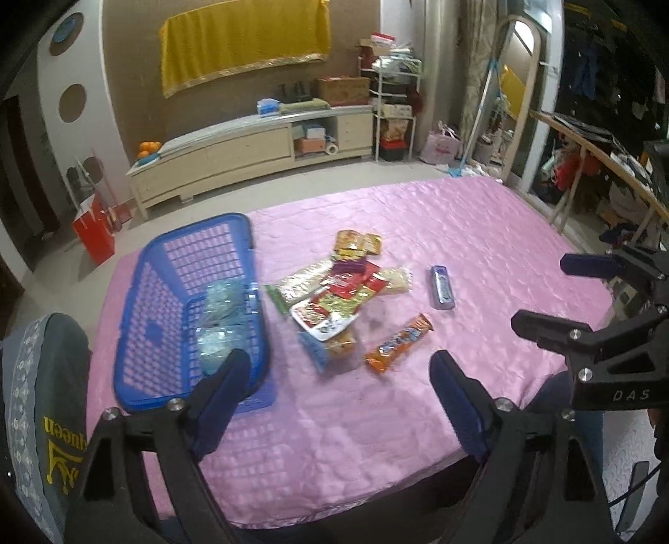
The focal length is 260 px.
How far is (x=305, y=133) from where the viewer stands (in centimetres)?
154.4

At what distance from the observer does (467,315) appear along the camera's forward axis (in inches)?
14.83

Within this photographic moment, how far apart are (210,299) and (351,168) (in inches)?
63.60

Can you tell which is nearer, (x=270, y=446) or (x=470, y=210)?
(x=270, y=446)

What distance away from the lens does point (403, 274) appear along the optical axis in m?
0.431

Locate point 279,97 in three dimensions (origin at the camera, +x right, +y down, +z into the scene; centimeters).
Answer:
(-44.2, -135.6, 151.5)

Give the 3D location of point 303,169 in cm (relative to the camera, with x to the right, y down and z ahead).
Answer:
(-25.0, -79.0, 170.9)

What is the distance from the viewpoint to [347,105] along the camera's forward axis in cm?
150.4

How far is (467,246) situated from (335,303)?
1.027ft

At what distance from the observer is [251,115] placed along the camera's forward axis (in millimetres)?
1537

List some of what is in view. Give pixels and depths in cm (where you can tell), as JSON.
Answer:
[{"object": "pink-covered tabletop", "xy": [481, 234], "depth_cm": 51.3}, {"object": "clear crinkled packet", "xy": [219, 318]}]

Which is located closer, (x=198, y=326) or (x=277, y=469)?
(x=277, y=469)

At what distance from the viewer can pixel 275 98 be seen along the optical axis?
1.516m

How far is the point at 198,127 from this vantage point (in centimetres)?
144.3

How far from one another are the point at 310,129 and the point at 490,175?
1.442 metres

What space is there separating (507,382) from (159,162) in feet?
6.173

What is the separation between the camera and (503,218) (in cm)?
56.3

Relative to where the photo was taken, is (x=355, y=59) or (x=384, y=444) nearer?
(x=384, y=444)
